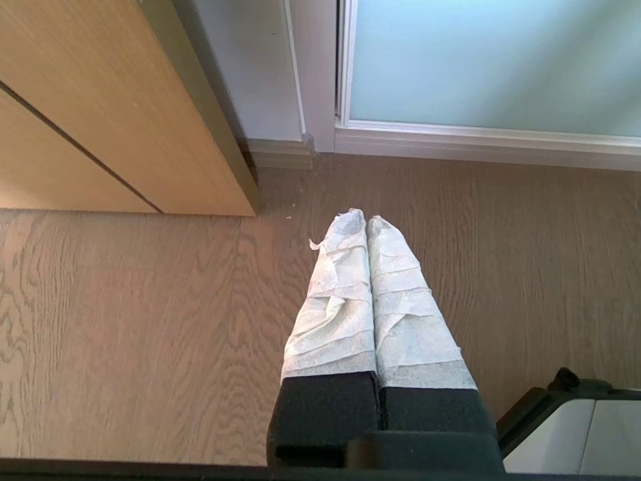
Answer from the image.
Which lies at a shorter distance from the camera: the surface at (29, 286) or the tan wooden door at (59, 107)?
the tan wooden door at (59, 107)
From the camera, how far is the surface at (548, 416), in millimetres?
433 mm from the camera.
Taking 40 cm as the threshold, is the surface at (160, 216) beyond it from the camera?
yes
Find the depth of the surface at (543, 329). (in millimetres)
Approximately 703 mm.
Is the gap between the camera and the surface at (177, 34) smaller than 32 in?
yes
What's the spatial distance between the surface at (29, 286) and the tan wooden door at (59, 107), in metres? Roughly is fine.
About 0.45 m.
